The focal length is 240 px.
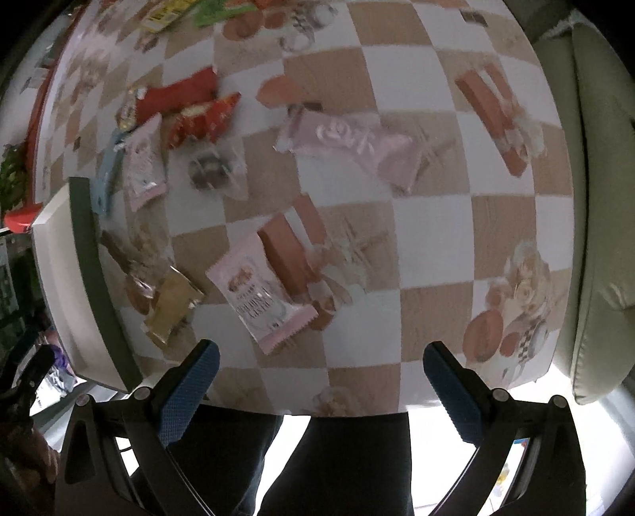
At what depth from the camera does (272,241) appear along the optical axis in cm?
19.2

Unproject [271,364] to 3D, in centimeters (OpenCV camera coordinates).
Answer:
(-4.6, 8.9, 22.2)

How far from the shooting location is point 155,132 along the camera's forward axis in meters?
0.17

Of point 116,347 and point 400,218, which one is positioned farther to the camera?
point 116,347

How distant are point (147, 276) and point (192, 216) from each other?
3.74 inches

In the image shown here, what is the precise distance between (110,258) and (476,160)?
0.40 meters

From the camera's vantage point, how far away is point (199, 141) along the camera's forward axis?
177 millimetres

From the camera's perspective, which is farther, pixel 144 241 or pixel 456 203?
pixel 144 241

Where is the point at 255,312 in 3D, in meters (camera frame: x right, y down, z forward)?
(-0.057, 0.037, 0.209)

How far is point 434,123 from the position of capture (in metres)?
0.15

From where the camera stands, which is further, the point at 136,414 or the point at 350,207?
the point at 350,207

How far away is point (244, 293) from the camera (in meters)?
0.21

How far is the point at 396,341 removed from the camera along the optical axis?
7.88 inches

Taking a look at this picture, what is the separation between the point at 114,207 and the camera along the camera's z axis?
0.672ft

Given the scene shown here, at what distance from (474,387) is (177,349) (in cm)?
28.1

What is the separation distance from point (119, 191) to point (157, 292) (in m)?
0.13

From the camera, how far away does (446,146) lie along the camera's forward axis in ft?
0.51

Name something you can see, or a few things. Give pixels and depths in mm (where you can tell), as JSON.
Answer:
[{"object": "long shiny pink wrapper", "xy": [349, 145], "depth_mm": 166}, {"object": "pale green sofa cushion", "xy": [599, 199]}]
